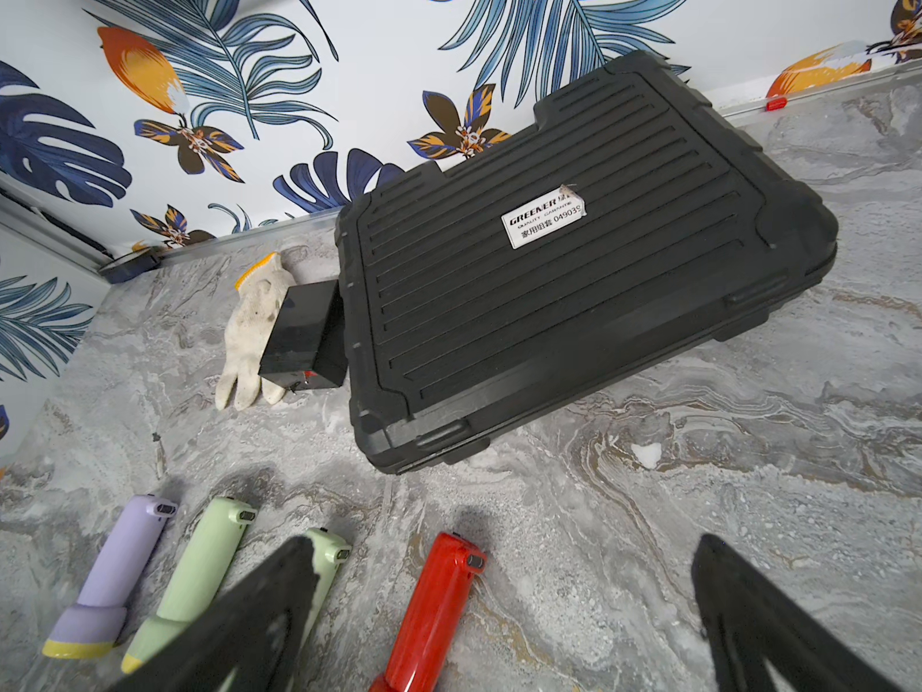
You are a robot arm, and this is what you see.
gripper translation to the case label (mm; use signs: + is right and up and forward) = [38, 34, 269]
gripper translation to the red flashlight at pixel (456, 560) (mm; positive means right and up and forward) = [-36, -158, 111]
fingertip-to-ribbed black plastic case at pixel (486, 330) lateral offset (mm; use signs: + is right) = -17
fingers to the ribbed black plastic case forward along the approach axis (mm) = 199
